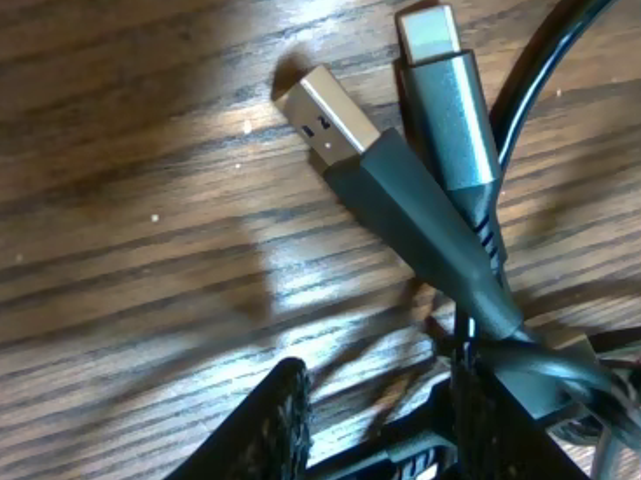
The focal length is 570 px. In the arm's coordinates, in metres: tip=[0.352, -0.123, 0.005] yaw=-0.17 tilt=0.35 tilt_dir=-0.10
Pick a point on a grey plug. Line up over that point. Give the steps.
Grey plug: pixel (444, 91)
Spot straight below the gripper: (356, 331)
Gap right in the image ≈ 0.013 m
Gap up in the image ≈ 0.048 m
Image right, in the arm's axes = (cos(yaw), sin(yaw)) = (cos(-0.17), sin(-0.17)) = (0.986, -0.169)
Image up, in the arm's axes = (-sin(yaw), cos(yaw)) = (0.169, 0.986)
Move = gap right × image right + gap up × image up = 0.013 × (0.986, -0.169) + 0.048 × (0.169, 0.986) = (0.021, 0.045) m
Target = tip + move = (0.352, -0.123) + (0.021, 0.045) = (0.373, -0.078) m
Distance to move = √(0.021² + 0.045²) = 0.050 m
Lined up before the move (within 0.02 m)? 0.050 ≥ 0.02, so no
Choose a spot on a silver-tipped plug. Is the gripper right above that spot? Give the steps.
Silver-tipped plug: pixel (322, 112)
Spot straight below the gripper: (356, 331)
Gap right in the image ≈ -0.007 m
Gap up in the image ≈ 0.047 m
Image right, in the arm's axes = (cos(yaw), sin(yaw)) = (cos(-0.17), sin(-0.17)) = (0.986, -0.169)
Image up, in the arm's axes = (-sin(yaw), cos(yaw)) = (0.169, 0.986)
Move = gap right × image right + gap up × image up = -0.007 × (0.986, -0.169) + 0.047 × (0.169, 0.986) = (0.001, 0.048) m
Target = tip + move = (0.352, -0.123) + (0.001, 0.048) = (0.353, -0.075) m
Distance to move = √(0.001² + 0.048²) = 0.048 m
Lined up (within 0.02 m)? 0.048 ≥ 0.02, so no
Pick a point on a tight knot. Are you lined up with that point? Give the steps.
Tight knot: pixel (467, 311)
Spot straight below the gripper: (356, 331)
Gap right in the image ≈ 0.015 m
Gap up in the image ≈ 0.014 m
Image right, in the arm's axes = (cos(yaw), sin(yaw)) = (cos(-0.17), sin(-0.17)) = (0.986, -0.169)
Image up, in the arm's axes = (-sin(yaw), cos(yaw)) = (0.169, 0.986)
Move = gap right × image right + gap up × image up = 0.015 × (0.986, -0.169) + 0.014 × (0.169, 0.986) = (0.017, 0.011) m
Target = tip + move = (0.352, -0.123) + (0.017, 0.011) = (0.369, -0.112) m
Distance to move = √(0.017² + 0.011²) = 0.02025 m
Lined up (within 0.02 m)? 0.02025 ≥ 0.02, so no
